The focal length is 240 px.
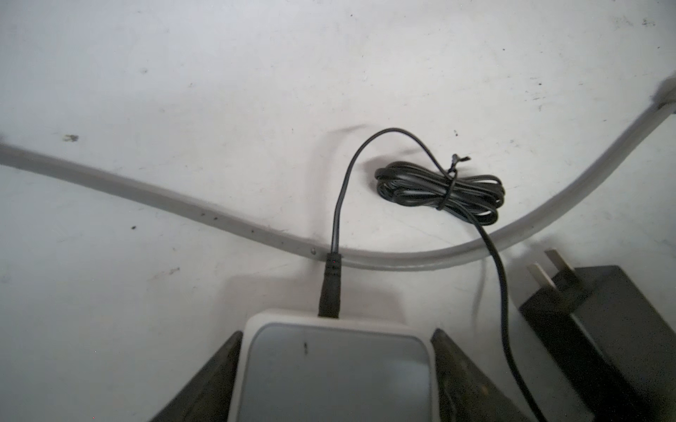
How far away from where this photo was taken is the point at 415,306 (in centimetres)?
10.4

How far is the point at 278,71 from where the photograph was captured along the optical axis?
132 millimetres

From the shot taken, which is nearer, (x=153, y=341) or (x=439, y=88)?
(x=153, y=341)

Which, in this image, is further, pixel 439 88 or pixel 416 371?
pixel 439 88

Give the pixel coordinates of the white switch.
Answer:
(336,376)

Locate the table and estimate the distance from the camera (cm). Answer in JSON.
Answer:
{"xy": [183, 91], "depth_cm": 12.3}

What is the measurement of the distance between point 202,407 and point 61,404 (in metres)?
0.068

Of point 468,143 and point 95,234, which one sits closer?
point 95,234

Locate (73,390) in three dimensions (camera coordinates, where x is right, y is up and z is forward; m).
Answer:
(-0.097, -0.064, 0.087)

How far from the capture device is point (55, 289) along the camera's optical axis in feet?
0.311

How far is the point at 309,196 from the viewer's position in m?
0.114

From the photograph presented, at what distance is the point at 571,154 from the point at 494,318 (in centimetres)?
10.1

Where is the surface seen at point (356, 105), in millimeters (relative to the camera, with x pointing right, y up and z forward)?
(11, 51, 130)

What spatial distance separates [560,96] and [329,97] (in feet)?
0.464

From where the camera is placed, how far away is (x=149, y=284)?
9.8 cm

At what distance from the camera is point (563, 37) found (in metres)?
0.158

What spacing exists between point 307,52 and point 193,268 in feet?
0.402

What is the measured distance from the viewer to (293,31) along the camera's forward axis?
141 mm

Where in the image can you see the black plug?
[331,288]

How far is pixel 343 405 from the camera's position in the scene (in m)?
0.072
